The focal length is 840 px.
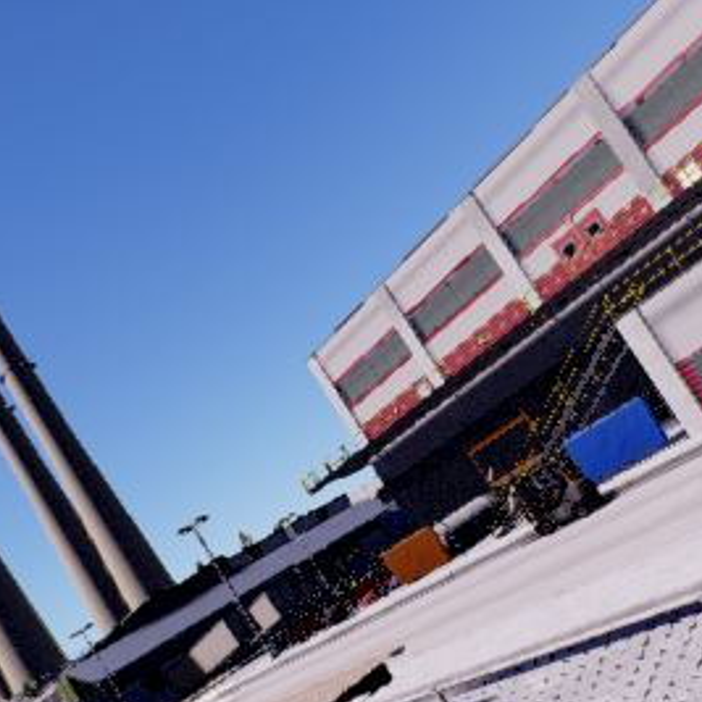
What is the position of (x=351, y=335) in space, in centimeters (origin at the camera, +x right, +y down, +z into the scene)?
(11, -64, 5139)

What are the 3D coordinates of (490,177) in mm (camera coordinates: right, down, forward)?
(6885, -8137, 42089)

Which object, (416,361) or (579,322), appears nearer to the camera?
(579,322)

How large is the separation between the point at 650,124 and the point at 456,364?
13764 mm

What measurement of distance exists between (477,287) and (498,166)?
6.19m

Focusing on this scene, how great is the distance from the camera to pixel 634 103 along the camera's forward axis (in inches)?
1434

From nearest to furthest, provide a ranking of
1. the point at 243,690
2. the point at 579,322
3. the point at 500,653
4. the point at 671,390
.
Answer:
the point at 500,653 → the point at 671,390 → the point at 579,322 → the point at 243,690

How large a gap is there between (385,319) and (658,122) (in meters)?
18.7

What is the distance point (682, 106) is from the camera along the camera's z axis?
116 feet

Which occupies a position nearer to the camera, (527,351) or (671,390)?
(671,390)

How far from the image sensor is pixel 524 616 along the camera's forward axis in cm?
1641

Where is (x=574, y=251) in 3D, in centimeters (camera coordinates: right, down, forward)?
(1055, -443, 3985)

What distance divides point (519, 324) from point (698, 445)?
560 inches

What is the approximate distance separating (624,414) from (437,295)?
1704 centimetres

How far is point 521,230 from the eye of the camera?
137ft

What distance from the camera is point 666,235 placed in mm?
36709

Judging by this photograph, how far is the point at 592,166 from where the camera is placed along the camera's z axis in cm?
3845

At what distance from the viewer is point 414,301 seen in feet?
155

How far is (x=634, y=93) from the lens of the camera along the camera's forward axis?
1430 inches

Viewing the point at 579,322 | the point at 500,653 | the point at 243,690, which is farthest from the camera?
the point at 243,690

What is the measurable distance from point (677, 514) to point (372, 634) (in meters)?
17.8

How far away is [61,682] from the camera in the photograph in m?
76.8
